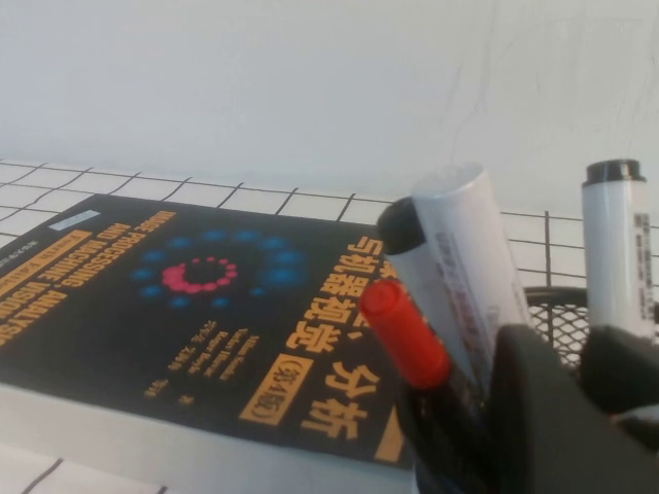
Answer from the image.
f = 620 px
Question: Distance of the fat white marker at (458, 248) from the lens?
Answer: 11.6 cm.

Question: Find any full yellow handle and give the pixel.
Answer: I can't tell, because I don't see any full yellow handle.

